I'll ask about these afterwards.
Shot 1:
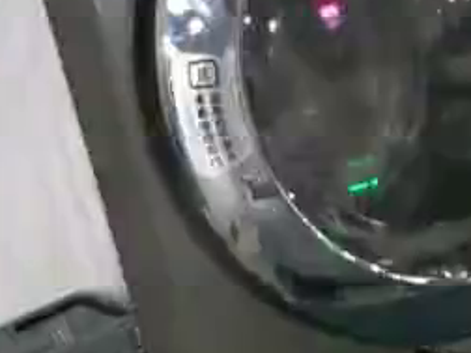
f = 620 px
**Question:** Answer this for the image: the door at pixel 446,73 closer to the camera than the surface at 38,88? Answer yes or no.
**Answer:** yes

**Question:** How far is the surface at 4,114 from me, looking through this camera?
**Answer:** 1390 mm

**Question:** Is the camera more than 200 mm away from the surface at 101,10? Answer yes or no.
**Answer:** yes

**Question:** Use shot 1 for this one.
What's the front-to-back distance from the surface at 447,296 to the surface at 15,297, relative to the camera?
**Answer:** 835 mm

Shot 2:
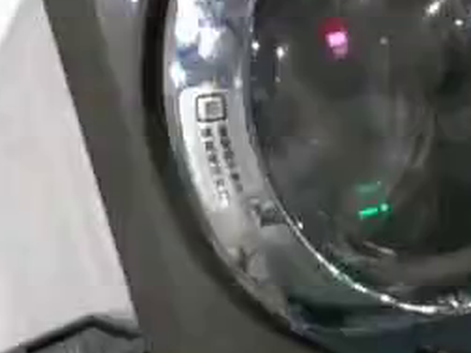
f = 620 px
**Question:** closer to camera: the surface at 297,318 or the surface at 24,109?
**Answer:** the surface at 297,318

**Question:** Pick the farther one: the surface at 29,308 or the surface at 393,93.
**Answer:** the surface at 29,308

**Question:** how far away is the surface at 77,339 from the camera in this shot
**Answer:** 1404 mm

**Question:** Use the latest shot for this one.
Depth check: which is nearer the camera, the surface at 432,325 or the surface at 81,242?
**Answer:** the surface at 432,325

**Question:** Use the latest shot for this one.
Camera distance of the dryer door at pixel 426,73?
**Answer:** 621 mm

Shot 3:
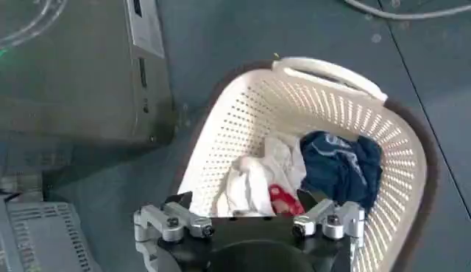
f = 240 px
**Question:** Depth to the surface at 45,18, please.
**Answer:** 414 mm

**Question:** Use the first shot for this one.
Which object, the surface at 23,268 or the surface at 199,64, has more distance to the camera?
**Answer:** the surface at 23,268

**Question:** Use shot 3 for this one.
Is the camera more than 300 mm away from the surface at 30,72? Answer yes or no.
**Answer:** yes

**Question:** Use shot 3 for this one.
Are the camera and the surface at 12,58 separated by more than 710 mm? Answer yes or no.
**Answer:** no

